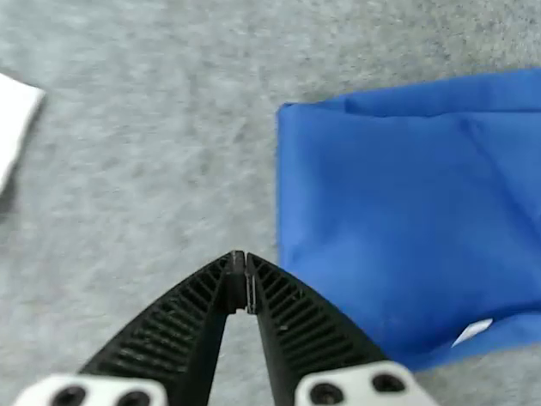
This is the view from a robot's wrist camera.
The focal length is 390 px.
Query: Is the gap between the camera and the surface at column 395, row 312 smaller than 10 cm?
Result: No.
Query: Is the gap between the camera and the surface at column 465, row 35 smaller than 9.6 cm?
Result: No.
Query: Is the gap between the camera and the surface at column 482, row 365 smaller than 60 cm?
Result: Yes.
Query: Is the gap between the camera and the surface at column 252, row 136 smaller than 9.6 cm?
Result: No.
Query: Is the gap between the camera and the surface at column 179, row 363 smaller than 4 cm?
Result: No.
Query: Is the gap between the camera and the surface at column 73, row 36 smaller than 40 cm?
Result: Yes.
